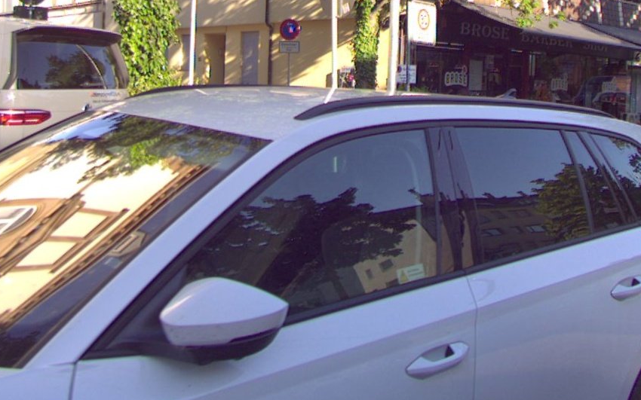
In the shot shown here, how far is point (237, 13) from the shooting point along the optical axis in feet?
80.7

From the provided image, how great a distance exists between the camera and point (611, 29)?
2144cm

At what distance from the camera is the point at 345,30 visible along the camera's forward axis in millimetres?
21212

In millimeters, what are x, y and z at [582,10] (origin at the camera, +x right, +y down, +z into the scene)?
(8160, -5669, 23090)

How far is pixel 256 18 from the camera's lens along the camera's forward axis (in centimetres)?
2382

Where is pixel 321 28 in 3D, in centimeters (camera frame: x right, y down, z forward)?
(3, -493, 2188)

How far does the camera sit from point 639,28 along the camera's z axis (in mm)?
24625

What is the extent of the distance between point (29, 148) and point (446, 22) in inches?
753

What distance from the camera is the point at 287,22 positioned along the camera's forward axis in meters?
20.4

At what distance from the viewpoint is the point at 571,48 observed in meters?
25.0

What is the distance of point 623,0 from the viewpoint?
24.8 m

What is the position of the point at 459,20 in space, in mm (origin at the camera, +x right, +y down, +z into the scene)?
(3881, -4829, 20673)

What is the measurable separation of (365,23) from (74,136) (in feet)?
49.7

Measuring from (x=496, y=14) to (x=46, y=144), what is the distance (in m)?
16.7

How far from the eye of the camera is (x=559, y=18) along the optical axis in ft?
68.7
